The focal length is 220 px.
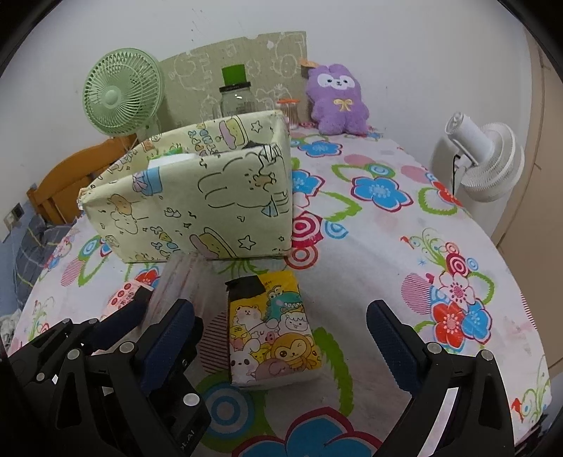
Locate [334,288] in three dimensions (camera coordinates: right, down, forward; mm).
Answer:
(41, 36, 157)

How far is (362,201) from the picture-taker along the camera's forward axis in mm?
232

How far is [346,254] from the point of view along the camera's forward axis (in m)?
0.180

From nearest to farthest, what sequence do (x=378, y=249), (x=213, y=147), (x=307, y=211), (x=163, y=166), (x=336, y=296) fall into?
(x=163, y=166) → (x=336, y=296) → (x=378, y=249) → (x=307, y=211) → (x=213, y=147)

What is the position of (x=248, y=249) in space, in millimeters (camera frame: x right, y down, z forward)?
(-25, 7, 175)

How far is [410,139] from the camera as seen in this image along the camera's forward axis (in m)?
0.555

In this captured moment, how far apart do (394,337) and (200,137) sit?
28.3 cm

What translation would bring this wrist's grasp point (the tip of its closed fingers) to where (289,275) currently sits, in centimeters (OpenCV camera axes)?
(0.5, -1.4, 1.4)

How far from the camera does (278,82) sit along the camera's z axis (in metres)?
0.465

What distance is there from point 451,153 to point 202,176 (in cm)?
85.5

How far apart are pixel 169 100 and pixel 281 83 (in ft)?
1.074

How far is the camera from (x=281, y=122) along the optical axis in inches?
6.83

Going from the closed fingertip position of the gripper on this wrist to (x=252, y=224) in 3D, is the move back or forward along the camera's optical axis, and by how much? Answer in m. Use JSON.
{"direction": "forward", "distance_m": 0.028}

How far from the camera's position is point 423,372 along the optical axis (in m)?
0.054

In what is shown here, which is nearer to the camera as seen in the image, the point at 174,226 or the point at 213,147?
the point at 174,226

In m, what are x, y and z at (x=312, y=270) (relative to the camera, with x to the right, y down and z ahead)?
(0.027, 0.024, 0.172)

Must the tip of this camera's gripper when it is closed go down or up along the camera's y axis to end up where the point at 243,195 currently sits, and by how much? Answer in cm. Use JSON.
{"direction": "up", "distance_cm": 6.7}

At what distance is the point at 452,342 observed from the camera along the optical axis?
105mm

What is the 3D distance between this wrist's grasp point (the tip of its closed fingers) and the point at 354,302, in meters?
0.056

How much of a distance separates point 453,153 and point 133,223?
0.919 meters

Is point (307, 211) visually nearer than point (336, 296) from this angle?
No

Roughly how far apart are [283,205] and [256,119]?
0.493 ft

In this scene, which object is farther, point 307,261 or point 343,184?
point 343,184

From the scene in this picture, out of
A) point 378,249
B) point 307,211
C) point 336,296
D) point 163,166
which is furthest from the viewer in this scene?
point 307,211

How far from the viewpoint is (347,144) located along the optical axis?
378mm

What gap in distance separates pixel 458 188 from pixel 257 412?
0.737 metres

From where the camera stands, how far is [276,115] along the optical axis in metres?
0.215
